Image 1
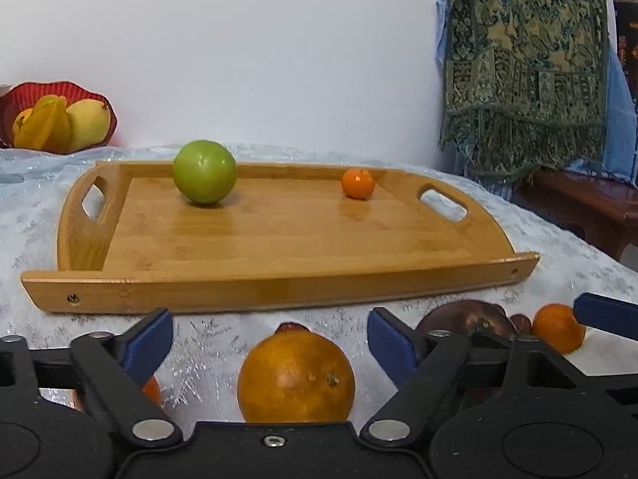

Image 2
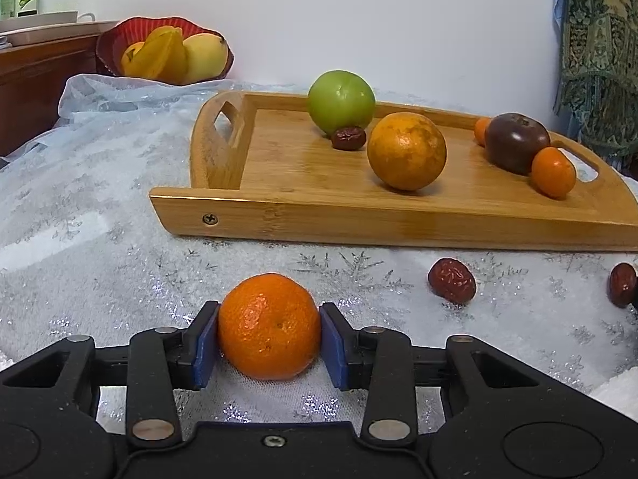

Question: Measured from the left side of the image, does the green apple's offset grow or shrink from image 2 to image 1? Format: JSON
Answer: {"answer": "shrink"}

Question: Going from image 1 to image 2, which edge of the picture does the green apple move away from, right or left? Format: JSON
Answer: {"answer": "left"}

